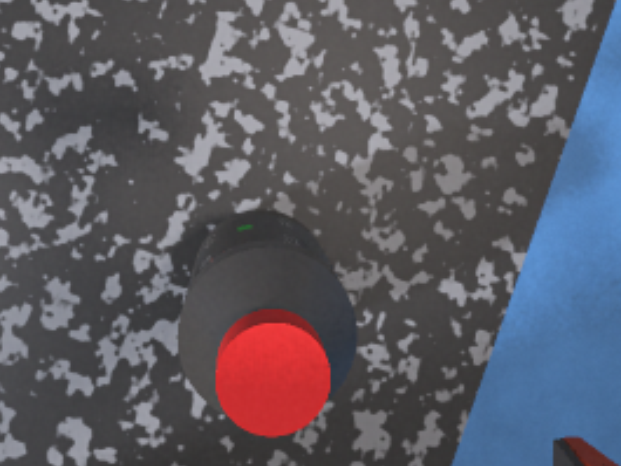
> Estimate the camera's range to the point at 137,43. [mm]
292 millimeters.
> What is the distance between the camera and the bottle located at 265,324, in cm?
19.7 centimeters.
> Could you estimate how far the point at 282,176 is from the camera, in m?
0.307 meters.
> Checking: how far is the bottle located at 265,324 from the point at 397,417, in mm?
151 millimeters.
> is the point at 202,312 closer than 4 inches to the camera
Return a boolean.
False
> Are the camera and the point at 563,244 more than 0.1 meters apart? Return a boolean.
True
